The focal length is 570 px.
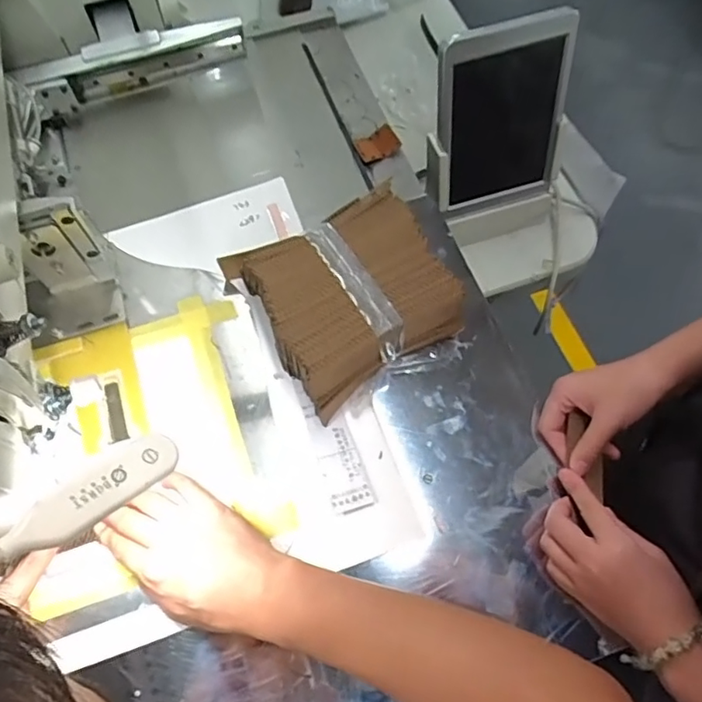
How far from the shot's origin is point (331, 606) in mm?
396

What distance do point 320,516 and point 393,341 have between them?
0.162 metres

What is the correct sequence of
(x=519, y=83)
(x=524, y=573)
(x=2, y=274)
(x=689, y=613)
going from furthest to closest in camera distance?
1. (x=519, y=83)
2. (x=524, y=573)
3. (x=689, y=613)
4. (x=2, y=274)

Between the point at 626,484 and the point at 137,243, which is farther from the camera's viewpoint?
the point at 137,243

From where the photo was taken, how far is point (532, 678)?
0.369 metres

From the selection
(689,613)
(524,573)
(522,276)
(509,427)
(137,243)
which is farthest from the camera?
(522,276)

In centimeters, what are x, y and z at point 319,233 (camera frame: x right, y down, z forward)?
(-2.9, -10.6, 51.5)

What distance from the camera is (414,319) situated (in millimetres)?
491

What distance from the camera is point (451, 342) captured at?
545 millimetres

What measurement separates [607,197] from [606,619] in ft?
1.747

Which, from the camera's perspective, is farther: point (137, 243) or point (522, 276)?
point (522, 276)

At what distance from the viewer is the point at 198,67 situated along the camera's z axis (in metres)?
0.649

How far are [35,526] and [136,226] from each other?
0.377 m

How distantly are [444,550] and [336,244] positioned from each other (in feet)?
0.920

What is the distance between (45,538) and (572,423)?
411mm

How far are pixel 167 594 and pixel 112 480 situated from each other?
13.3 cm

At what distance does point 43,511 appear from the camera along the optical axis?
28.7 cm

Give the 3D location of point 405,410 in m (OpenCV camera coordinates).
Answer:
(0.049, 0.055, 0.521)

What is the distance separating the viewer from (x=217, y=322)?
0.548 m

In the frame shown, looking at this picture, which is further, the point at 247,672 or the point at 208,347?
the point at 208,347

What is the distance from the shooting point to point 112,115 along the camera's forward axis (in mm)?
672

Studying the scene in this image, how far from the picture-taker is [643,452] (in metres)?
0.493

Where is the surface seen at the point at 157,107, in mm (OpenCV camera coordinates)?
(-235, -294, 681)
